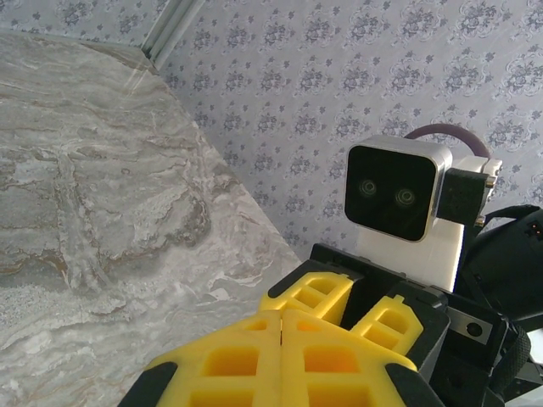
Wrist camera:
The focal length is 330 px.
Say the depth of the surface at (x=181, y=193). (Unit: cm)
56.1 cm or so.
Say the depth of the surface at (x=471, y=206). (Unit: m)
About 0.132 m from the camera.
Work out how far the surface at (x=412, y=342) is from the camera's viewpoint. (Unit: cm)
11.7 cm.
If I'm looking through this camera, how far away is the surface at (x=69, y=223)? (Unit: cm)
Approximately 40.1 cm.
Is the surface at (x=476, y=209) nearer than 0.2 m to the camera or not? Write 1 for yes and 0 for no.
1
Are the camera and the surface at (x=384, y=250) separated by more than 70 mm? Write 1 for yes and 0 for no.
1
